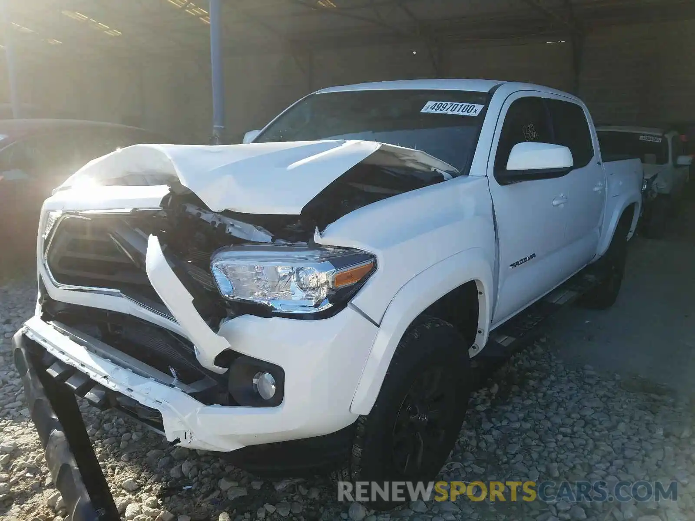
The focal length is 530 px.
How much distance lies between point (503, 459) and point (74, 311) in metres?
2.14

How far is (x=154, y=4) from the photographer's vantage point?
1402cm

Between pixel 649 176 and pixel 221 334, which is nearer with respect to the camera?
pixel 221 334

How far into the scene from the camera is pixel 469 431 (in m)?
2.82

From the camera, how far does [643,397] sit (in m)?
3.26

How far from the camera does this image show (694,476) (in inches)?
99.2

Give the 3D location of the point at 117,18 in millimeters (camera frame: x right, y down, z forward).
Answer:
(-6753, -7097, 15445)

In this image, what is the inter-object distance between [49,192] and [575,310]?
5050 millimetres

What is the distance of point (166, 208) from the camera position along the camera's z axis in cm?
191

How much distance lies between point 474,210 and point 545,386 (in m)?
1.59

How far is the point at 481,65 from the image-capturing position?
1430 centimetres

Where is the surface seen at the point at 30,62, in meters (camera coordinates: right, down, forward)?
(-14.49, -9.05, 24.02)

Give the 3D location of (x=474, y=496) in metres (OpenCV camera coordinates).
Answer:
(0.57, 1.06, 2.36)

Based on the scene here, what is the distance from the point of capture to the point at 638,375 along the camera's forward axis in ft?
11.7

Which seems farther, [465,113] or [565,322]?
[565,322]

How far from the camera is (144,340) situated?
81.7 inches

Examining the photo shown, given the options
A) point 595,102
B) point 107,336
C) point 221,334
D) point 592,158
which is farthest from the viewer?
point 595,102

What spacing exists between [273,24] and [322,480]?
1463cm

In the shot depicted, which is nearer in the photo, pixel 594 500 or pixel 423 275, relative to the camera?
pixel 423 275

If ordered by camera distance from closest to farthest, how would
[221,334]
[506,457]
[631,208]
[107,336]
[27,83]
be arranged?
[221,334]
[107,336]
[506,457]
[631,208]
[27,83]

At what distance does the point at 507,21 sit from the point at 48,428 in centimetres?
1310

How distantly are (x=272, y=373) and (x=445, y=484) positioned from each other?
3.97 ft

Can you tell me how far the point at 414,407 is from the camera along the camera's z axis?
2.08 meters
